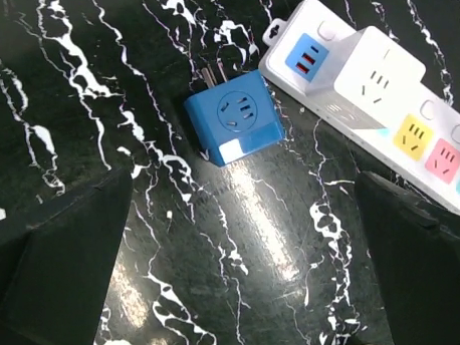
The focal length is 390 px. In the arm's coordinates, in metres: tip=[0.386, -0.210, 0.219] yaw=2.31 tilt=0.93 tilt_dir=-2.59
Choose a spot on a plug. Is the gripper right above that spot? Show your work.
Plug: pixel (232, 114)
Where the gripper would land: (189, 159)
Gap right in the image ≈ 0.025 m
Gap up in the image ≈ 0.037 m
Image right, in the arm's axes = (cos(yaw), sin(yaw)) = (cos(2.31), sin(2.31)) = (-0.674, 0.739)
Image up, in the arm's axes = (-sin(yaw), cos(yaw)) = (-0.739, -0.674)
Move = gap right × image right + gap up × image up = 0.025 × (-0.674, 0.739) + 0.037 × (-0.739, -0.674) = (-0.044, -0.006) m
Target = tip + move = (0.386, -0.210) + (-0.044, -0.006) = (0.342, -0.216) m
Length of the move = √((-0.044)² + (-0.006)²) = 0.044 m
Lined up (within 0.02 m)? 0.044 ≥ 0.02, so no
